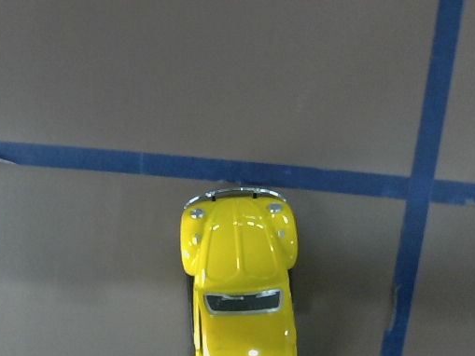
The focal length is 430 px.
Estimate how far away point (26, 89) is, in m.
0.188
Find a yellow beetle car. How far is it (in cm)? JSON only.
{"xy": [239, 241], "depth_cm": 16.6}
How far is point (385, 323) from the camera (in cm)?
19.6
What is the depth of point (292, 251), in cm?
17.0
